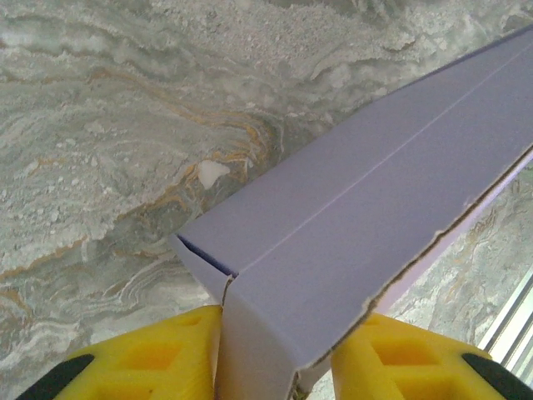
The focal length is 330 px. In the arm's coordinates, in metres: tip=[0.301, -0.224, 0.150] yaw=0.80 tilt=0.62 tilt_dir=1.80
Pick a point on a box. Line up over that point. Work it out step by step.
Box: pixel (369, 202)
Where the gripper would land: (275, 323)
Gap right in the picture ≈ 0.030 m
Gap up in the picture ≈ 0.035 m
Picture right, in the arm's axes = (cos(yaw), sin(yaw)) = (cos(0.80), sin(0.80)) = (0.697, 0.717)
Picture up, in the arm's axes = (-sin(yaw), cos(yaw)) = (-0.717, 0.697)
Move = gap right × picture right + gap up × picture up = 0.030 × (0.697, 0.717) + 0.035 × (-0.717, 0.697) = (-0.004, 0.046) m
Goal = tip + move = (0.301, -0.224) + (-0.004, 0.046) = (0.297, -0.178) m
Distance to move = √((-0.004)² + 0.046²) = 0.046 m
Lined up before moving (within 0.02 m)? 0.046 ≥ 0.02, so no
